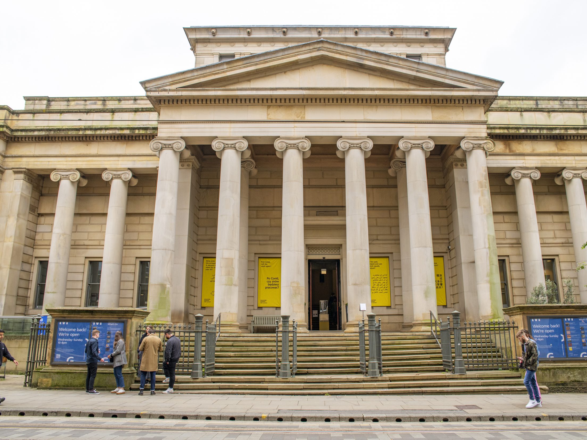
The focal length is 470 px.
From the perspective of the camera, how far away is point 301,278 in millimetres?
18841

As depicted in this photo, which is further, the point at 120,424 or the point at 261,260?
the point at 261,260

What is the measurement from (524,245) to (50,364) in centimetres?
2019

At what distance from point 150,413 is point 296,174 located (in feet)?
40.0

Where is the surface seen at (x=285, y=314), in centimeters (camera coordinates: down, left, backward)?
(360, 31, -1810)

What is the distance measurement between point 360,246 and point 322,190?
6.94 meters

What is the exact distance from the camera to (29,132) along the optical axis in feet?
78.9

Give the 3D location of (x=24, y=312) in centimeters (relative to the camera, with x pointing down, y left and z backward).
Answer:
(469, 1355, -2418)

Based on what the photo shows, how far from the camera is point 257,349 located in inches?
632

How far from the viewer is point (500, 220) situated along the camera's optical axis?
24459 millimetres

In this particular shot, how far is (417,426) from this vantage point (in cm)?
890

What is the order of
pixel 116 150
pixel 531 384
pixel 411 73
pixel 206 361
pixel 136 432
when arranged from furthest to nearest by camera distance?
pixel 116 150 → pixel 411 73 → pixel 206 361 → pixel 531 384 → pixel 136 432

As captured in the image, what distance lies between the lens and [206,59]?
91.5 feet

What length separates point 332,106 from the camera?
20.6 metres

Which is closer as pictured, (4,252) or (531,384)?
(531,384)

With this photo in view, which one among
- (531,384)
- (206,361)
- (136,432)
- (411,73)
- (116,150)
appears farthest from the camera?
(116,150)

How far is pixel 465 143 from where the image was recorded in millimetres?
20256

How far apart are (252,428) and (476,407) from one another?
5.11 m

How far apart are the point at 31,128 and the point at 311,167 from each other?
46.9ft

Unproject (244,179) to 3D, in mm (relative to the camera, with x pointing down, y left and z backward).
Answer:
(-1967, 2366, -23126)

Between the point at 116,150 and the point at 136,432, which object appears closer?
the point at 136,432

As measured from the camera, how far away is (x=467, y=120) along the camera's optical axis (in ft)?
67.0

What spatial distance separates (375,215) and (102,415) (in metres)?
17.9
